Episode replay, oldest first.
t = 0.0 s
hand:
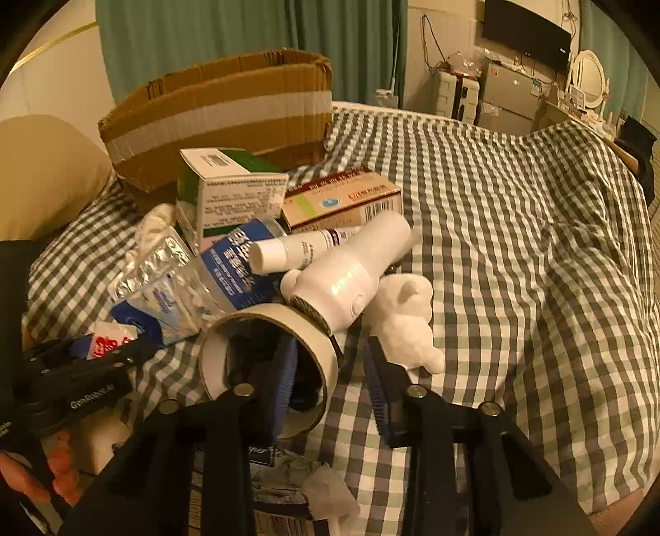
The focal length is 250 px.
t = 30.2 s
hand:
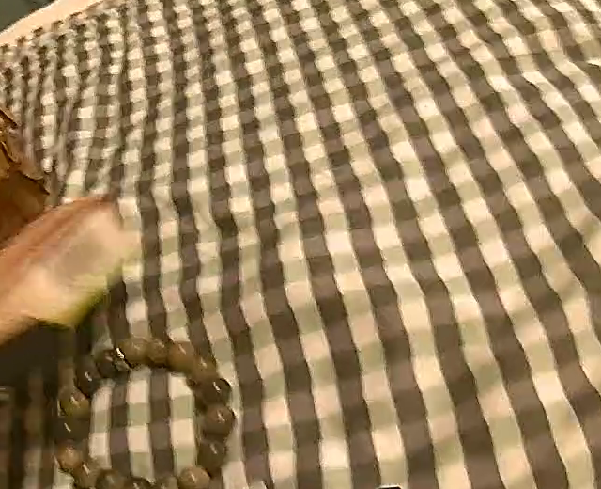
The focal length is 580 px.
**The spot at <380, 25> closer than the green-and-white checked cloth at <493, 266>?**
no

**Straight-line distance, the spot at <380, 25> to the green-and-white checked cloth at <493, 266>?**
6.2 inches

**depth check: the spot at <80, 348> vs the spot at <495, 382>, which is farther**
the spot at <80, 348>

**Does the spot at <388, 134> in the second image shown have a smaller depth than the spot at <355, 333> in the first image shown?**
no

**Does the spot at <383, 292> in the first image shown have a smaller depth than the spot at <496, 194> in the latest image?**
yes

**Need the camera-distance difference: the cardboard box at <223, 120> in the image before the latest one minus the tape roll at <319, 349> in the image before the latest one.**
3.7 inches

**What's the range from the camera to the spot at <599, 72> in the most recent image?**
9.3 inches

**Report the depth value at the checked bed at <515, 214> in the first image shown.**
9.9 inches

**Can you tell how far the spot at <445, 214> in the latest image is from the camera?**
8.9 inches

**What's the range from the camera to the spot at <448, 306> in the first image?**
7.5 inches

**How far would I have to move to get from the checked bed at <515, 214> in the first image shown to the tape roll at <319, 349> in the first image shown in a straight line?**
11.7 inches

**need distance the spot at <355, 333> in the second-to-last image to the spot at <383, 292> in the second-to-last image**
1.6 inches

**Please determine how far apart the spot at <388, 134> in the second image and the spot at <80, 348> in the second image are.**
6.6 inches

